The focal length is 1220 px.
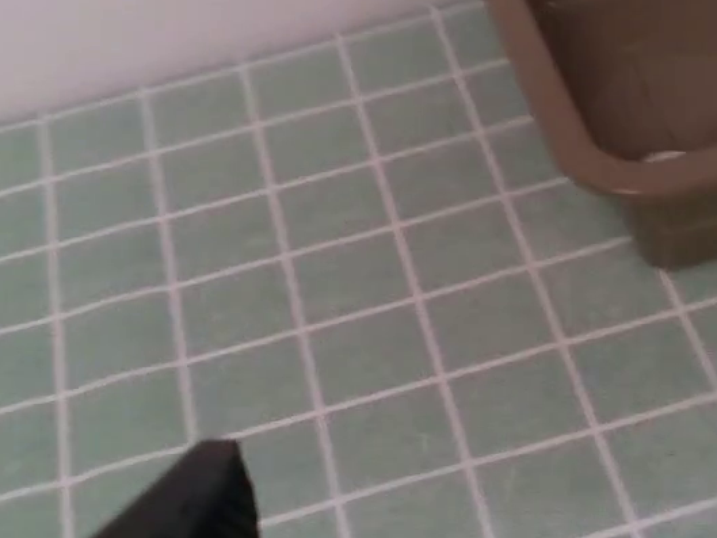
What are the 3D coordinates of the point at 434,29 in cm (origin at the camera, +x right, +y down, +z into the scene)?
(3.6, -11.4, 57.7)

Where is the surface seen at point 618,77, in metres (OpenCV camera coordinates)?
(0.115, -0.085, 0.531)

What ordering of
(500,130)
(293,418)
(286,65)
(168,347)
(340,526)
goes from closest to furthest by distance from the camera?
(340,526)
(293,418)
(168,347)
(500,130)
(286,65)

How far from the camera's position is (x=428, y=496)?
0.432m

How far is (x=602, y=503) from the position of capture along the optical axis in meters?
0.416

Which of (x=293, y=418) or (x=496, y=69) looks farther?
(x=496, y=69)

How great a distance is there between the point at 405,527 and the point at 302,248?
0.136 metres

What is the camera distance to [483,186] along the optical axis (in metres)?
0.514

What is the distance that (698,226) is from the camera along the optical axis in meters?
0.425

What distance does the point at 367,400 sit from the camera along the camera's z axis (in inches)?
18.18

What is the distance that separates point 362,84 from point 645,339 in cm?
19.1

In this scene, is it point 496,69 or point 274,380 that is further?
point 496,69

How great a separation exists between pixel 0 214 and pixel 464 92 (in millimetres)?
210

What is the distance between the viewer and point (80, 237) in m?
0.541

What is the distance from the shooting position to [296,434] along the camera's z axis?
45.9 centimetres

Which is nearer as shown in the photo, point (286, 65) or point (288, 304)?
point (288, 304)

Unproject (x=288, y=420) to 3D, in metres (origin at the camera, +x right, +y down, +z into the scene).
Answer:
(-0.026, 0.056, 0.463)

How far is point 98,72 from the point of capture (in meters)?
0.591

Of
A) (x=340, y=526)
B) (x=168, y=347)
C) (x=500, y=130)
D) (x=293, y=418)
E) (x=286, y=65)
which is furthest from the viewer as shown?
(x=286, y=65)

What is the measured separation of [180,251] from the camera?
52.5cm

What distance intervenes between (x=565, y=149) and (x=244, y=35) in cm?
24.0

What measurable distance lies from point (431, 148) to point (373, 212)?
0.041 meters

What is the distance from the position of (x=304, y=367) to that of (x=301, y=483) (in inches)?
1.93
